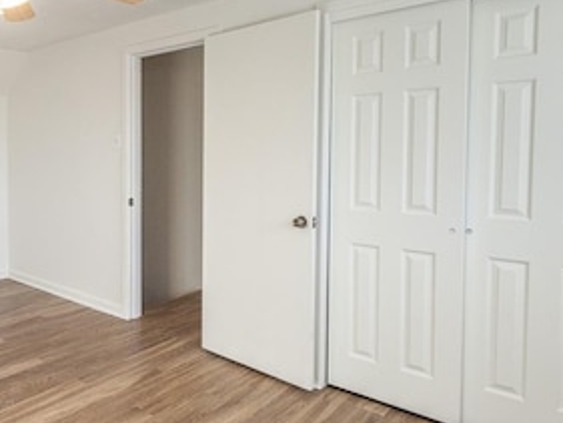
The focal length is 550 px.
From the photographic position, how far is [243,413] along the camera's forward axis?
2717 millimetres

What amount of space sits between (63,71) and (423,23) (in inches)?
116

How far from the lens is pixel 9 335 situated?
3543mm

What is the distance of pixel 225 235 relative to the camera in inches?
134

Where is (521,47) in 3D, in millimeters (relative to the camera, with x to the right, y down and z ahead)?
(944, -666, 2601)

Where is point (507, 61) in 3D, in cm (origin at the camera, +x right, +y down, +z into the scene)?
(90, -62, 263)

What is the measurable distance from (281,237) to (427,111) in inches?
38.0

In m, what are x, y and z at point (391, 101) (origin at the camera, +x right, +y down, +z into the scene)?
(0.49, -0.52, 2.88)

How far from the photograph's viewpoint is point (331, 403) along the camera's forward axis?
2919 millimetres

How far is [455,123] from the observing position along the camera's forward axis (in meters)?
2.71

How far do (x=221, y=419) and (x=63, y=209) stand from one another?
271cm

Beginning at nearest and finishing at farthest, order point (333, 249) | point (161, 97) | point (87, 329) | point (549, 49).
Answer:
point (549, 49) < point (333, 249) < point (87, 329) < point (161, 97)

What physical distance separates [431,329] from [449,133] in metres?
0.92

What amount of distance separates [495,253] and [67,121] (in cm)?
337

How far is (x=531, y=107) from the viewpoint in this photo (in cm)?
258

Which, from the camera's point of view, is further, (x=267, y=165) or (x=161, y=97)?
(x=161, y=97)

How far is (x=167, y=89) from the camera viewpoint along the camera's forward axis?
16.3 feet

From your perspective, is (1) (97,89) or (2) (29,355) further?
(1) (97,89)

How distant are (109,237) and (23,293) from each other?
120 cm

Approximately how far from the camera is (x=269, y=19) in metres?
3.22

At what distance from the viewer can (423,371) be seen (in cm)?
284

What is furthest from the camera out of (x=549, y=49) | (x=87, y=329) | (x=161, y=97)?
(x=161, y=97)

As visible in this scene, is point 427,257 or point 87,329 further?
point 87,329
